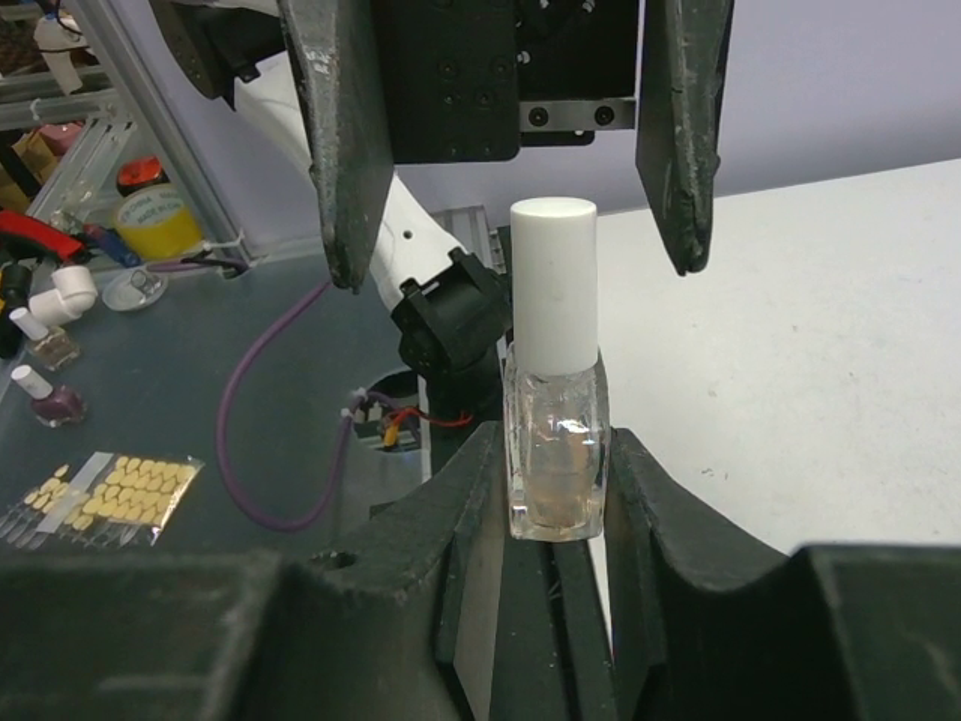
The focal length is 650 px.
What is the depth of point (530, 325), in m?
0.118
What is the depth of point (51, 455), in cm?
59.2
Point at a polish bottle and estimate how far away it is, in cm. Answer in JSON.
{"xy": [50, 344], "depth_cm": 65.6}
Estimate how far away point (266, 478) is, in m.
0.564
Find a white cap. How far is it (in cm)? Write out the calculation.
Pixel: (553, 221)
Edge pixels: (553, 198), (555, 374)
Apparent span = √((555 - 553)² + (374 - 198)²) = 176 px
True span ≈ 3.1 cm
Distance = focal length × true span / apparent span = 650 × 3.1 / 176 = 11.4 cm
